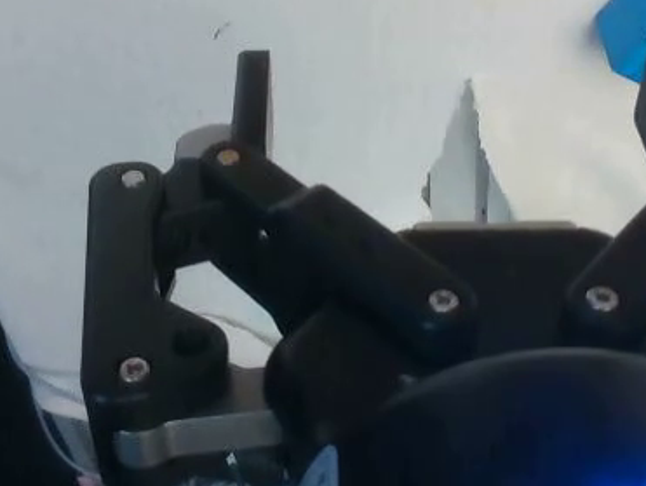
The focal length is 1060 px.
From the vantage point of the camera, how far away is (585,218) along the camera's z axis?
29.34 inches

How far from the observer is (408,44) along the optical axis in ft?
2.08

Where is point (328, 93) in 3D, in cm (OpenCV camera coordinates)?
(0.3, -9.4, 66.4)

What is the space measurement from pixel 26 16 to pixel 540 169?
342 millimetres

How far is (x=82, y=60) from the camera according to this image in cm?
64.5

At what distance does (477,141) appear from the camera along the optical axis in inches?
27.10

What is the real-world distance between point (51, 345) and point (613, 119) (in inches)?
19.15

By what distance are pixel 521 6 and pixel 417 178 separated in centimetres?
15.3

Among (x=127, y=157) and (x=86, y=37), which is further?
(x=127, y=157)

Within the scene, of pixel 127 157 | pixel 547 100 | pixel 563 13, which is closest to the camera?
pixel 563 13

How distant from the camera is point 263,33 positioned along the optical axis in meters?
0.63

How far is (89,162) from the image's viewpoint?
0.71 metres

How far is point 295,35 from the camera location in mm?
629

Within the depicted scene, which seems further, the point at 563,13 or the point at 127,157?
the point at 127,157

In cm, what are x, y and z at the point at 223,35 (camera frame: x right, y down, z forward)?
(-5.9, -12.4, 62.9)

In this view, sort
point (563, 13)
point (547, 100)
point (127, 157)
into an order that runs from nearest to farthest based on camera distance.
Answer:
point (563, 13) < point (547, 100) < point (127, 157)

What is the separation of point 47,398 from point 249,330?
8.48 inches

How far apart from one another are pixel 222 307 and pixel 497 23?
0.34 metres

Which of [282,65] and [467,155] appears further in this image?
[467,155]

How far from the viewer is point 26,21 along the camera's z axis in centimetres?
62.3

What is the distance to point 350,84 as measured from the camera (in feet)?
2.16

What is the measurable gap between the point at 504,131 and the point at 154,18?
233 mm

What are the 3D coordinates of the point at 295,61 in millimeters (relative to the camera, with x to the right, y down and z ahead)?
(-17, -111, 644)
